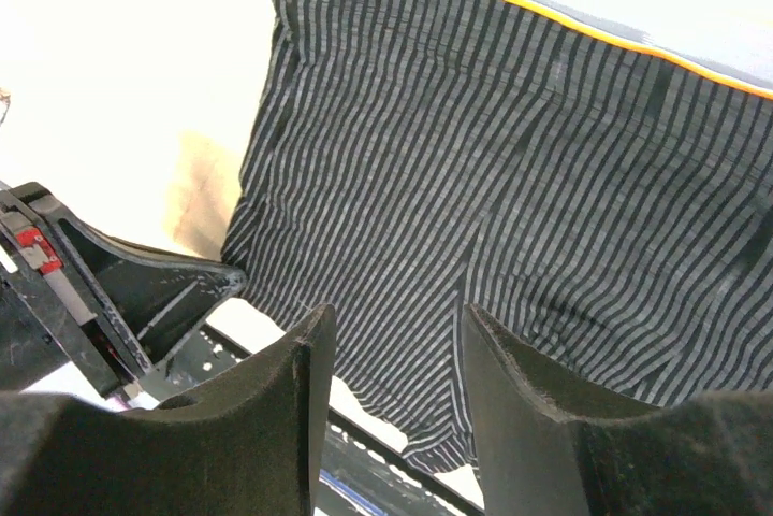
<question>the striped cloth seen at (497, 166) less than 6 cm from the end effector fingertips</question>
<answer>No.</answer>
